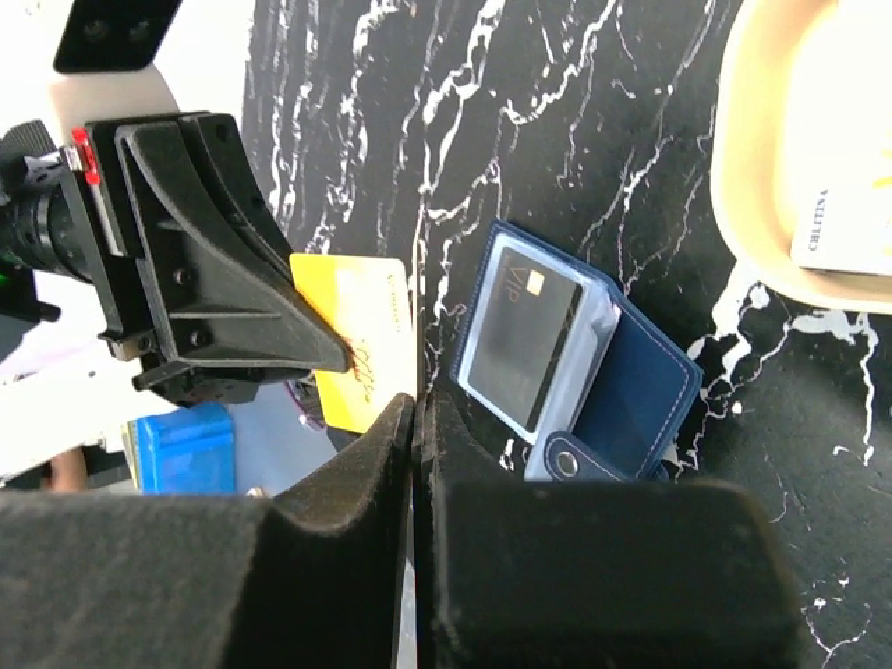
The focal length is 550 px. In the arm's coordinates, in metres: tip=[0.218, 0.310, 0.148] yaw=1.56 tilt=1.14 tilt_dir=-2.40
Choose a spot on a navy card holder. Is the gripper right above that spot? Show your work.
Navy card holder: pixel (646, 386)
Spot straight below the gripper: (651, 359)
Gap right in the picture ≈ -0.003 m
Gap up in the picture ≈ -0.011 m
Picture right, in the arm's axes = (cos(yaw), sin(yaw)) = (cos(1.56), sin(1.56)) = (0.011, 1.000)
Picture up, in the arm's axes = (-sin(yaw), cos(yaw)) = (-1.000, 0.011)
Move = gap right × picture right + gap up × picture up = -0.003 × (0.011, 1.000) + (-0.011) × (-1.000, 0.011) = (0.011, -0.003) m
Goal = tip + move = (0.218, 0.310) + (0.011, -0.003) = (0.229, 0.307) m
Distance to move = √(0.011² + (-0.003)²) = 0.011 m
Lined up (within 0.02 m)? 0.011 < 0.02, so yes
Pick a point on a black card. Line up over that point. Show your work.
Black card: pixel (531, 307)
Spot straight below the gripper: (651, 359)
Gap right in the picture ≈ -0.074 m
Gap up in the picture ≈ 0.013 m
Picture right, in the arm's axes = (cos(yaw), sin(yaw)) = (cos(1.56), sin(1.56)) = (0.011, 1.000)
Picture up, in the arm's axes = (-sin(yaw), cos(yaw)) = (-1.000, 0.011)
Move = gap right × picture right + gap up × picture up = -0.074 × (0.011, 1.000) + 0.013 × (-1.000, 0.011) = (-0.014, -0.074) m
Goal = tip + move = (0.218, 0.310) + (-0.014, -0.074) = (0.204, 0.236) m
Distance to move = √((-0.014)² + (-0.074)²) = 0.075 m
Lined up before moving (within 0.02 m)? 0.075 ≥ 0.02, so no
